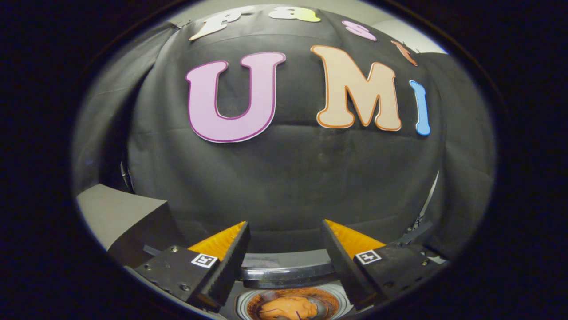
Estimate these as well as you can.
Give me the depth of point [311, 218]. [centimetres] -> About 34.6 cm.
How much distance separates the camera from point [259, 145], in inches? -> About 11.8 in.
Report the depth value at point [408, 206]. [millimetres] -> About 384 mm.
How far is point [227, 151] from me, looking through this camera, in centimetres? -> About 30.0 cm.
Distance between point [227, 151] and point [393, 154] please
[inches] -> About 17.0 in.
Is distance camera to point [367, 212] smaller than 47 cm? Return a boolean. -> True
